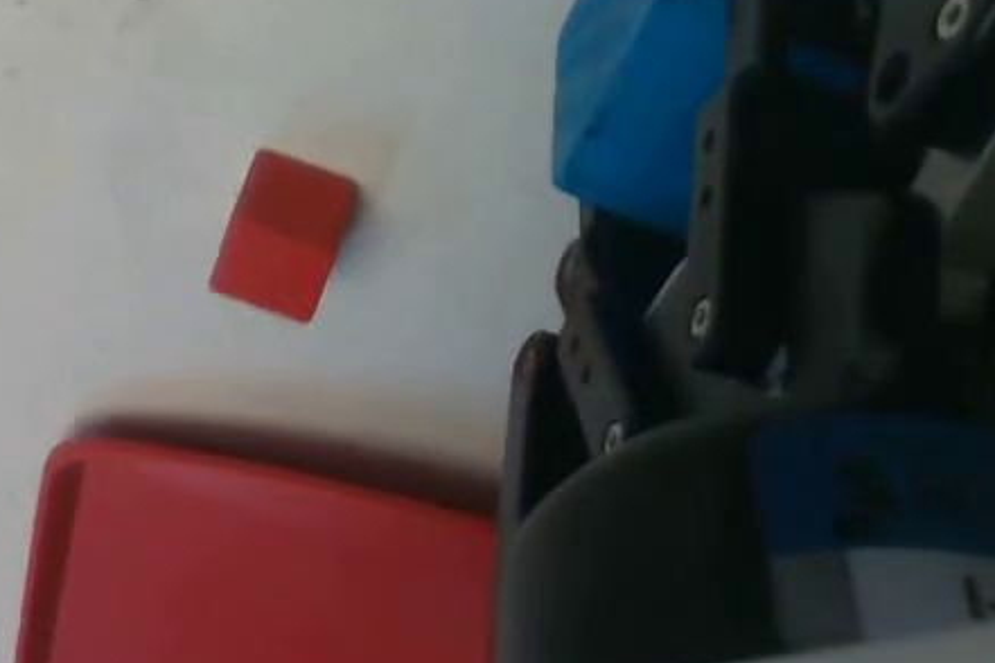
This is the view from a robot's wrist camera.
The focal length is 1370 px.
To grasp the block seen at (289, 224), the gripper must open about 2.7 cm.
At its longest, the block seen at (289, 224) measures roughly 3.9 cm.
